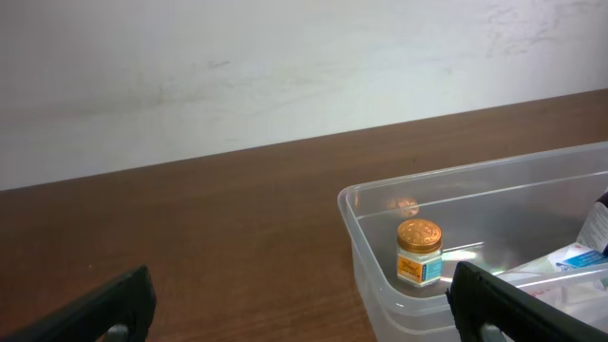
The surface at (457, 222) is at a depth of 31.5 centimeters.
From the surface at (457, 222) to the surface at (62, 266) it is 46.6 centimeters.
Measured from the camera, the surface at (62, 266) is 37.8 centimeters away.
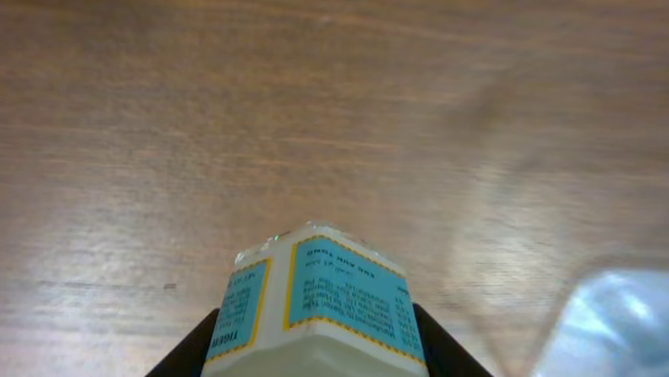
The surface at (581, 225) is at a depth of 20.4 centimeters.
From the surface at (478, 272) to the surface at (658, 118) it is 10.7 centimeters.
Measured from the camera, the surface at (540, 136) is 18.1 centimeters away.
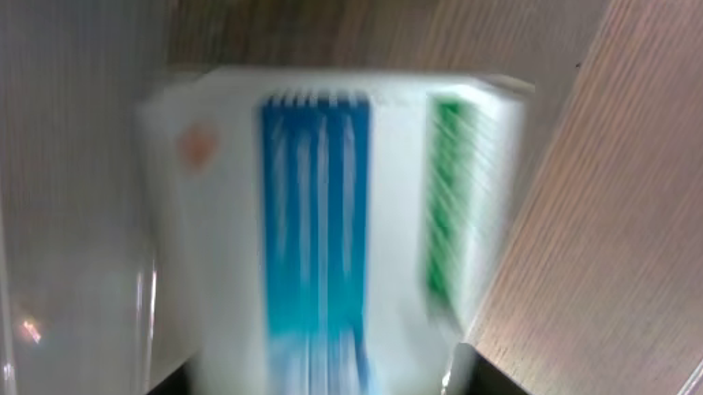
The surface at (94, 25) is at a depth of 11.6 centimeters.
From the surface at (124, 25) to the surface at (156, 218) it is 5.6 centimeters.
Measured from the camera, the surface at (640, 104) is 13.4 centimeters away.
